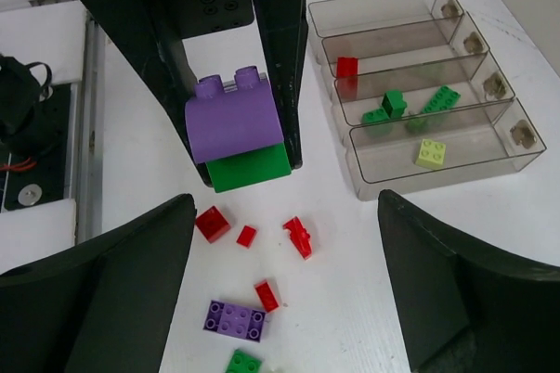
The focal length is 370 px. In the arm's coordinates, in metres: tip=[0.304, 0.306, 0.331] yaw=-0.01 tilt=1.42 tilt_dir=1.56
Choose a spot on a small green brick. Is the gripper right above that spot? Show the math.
Small green brick: at (393, 103)
Spot straight below the gripper: (288, 311)
Gap right in the image ≈ 0.141 m
Gap up in the image ≈ 0.258 m
Image right, in the arm's axes = (cos(yaw), sin(yaw)) = (cos(-0.01), sin(-0.01)) = (1.000, -0.010)
Image up, in the arm's axes = (-sin(yaw), cos(yaw)) = (0.010, 1.000)
Move = gap right × image right + gap up × image up = 0.141 × (1.000, -0.010) + 0.258 × (0.010, 1.000) = (0.144, 0.257) m
Target = tip + move = (0.304, 0.306) + (0.144, 0.257) = (0.448, 0.563) m
Length of the move = √(0.144² + 0.257²) = 0.295 m
Lined up (within 0.02 m)? 0.295 ≥ 0.02, so no
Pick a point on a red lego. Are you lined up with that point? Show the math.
Red lego: at (211, 222)
Spot straight below the gripper: (288, 311)
Gap right in the image ≈ -0.094 m
Gap up in the image ≈ 0.096 m
Image right, in the arm's axes = (cos(yaw), sin(yaw)) = (cos(-0.01), sin(-0.01)) = (1.000, -0.010)
Image up, in the arm's axes = (-sin(yaw), cos(yaw)) = (0.010, 1.000)
Move = gap right × image right + gap up × image up = -0.094 × (1.000, -0.010) + 0.096 × (0.010, 1.000) = (-0.093, 0.097) m
Target = tip + move = (0.304, 0.306) + (-0.093, 0.097) = (0.211, 0.403) m
Length of the move = √((-0.093)² + 0.097²) = 0.134 m
Lined up (within 0.02 m)? 0.134 ≥ 0.02, so no
